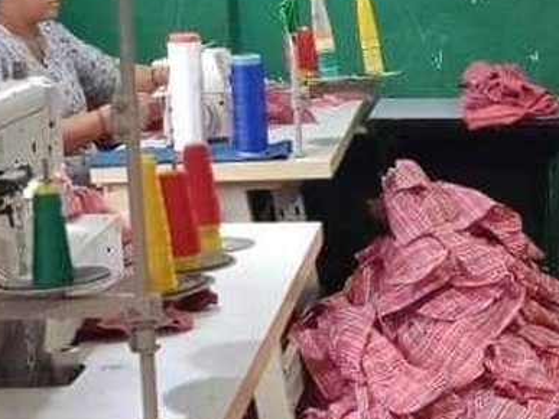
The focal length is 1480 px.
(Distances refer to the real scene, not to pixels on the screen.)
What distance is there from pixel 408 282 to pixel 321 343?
10.4 inches

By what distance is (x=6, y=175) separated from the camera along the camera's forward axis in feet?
5.66

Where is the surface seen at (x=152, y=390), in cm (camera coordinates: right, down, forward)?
(-13, 18, 152)

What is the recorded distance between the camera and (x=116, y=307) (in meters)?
1.56

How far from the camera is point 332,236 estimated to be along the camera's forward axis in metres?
4.75

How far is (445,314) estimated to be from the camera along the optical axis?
3.48 meters

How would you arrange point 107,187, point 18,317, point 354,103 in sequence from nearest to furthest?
point 18,317 → point 107,187 → point 354,103

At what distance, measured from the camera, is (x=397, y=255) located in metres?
3.66

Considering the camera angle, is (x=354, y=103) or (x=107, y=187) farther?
(x=354, y=103)

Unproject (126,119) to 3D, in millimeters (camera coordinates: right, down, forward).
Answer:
(-147, -88, 1496)

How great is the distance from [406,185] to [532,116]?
47cm

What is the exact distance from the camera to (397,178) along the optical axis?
3.80 m

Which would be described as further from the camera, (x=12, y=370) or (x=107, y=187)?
(x=107, y=187)

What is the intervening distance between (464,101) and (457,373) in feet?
3.74

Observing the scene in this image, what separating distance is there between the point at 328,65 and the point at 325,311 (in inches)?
29.9

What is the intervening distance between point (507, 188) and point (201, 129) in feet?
5.75

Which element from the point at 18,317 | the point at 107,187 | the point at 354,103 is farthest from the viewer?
the point at 354,103

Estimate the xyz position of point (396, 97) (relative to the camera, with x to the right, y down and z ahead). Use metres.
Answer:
(0.36, -0.35, 4.58)

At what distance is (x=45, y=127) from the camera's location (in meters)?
1.92

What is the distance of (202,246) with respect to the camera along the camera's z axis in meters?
2.14

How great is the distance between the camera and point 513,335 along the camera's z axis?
11.3 feet

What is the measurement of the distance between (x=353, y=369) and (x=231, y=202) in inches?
20.3

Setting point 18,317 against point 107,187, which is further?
point 107,187
